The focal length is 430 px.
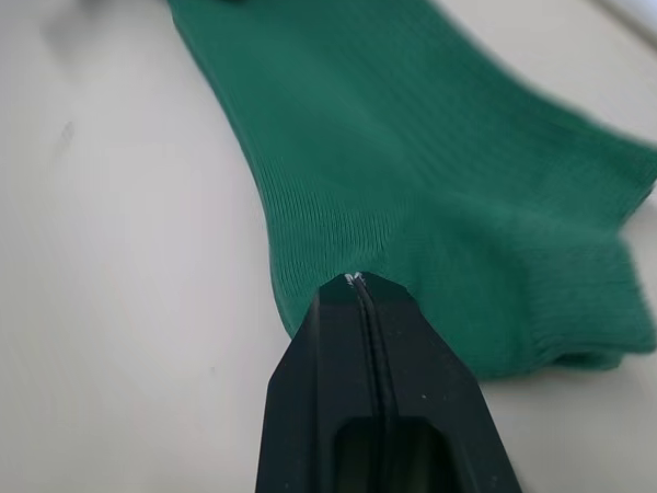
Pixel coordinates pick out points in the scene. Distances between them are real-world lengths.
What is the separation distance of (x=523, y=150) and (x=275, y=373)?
0.333 ft

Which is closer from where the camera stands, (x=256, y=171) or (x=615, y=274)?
(x=615, y=274)

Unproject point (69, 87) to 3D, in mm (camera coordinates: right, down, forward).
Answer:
(-100, -62, 161)

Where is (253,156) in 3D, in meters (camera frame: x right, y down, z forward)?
(-0.023, -0.028, 0.133)

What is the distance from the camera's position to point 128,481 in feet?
0.322

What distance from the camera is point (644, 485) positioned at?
0.296ft

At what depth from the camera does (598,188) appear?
11.6 cm

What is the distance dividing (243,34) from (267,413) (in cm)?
14.9

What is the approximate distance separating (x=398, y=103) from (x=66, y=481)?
0.457 ft

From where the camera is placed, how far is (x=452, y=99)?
13.8 centimetres

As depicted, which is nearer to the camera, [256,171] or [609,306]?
[609,306]

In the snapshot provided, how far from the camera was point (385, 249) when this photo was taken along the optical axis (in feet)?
0.369

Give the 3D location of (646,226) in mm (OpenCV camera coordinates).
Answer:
(86, -5, 116)

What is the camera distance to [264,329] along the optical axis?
0.364ft

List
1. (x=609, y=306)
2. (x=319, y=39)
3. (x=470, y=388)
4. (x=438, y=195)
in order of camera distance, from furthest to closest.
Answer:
(x=319, y=39), (x=438, y=195), (x=609, y=306), (x=470, y=388)

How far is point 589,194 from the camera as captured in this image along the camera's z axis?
11.6cm

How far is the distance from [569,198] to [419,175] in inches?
1.60

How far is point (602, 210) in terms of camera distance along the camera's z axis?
11.3cm

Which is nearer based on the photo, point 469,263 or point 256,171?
point 469,263

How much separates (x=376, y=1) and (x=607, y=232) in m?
0.116

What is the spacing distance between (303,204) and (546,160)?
2.81 inches

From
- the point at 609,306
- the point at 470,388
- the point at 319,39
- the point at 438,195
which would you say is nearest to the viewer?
the point at 470,388

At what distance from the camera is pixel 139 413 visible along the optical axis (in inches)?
4.13
